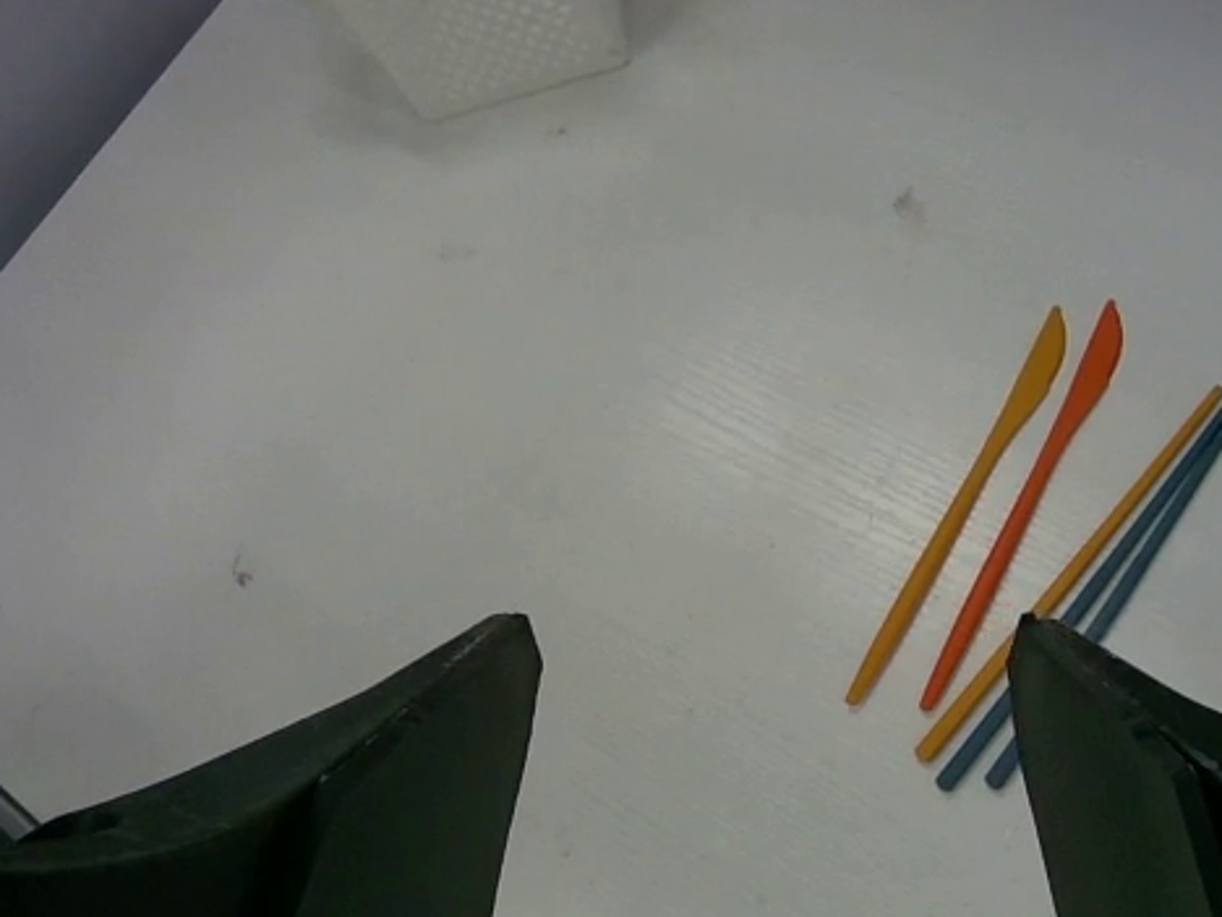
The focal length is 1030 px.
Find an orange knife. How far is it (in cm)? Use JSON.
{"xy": [964, 513], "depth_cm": 41.0}
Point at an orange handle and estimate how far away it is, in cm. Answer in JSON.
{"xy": [1079, 568], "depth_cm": 39.1}
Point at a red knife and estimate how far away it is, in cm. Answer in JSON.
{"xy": [1030, 500], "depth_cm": 40.5}
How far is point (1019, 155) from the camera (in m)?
0.466
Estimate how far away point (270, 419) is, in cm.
51.3
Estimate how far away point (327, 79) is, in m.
0.594
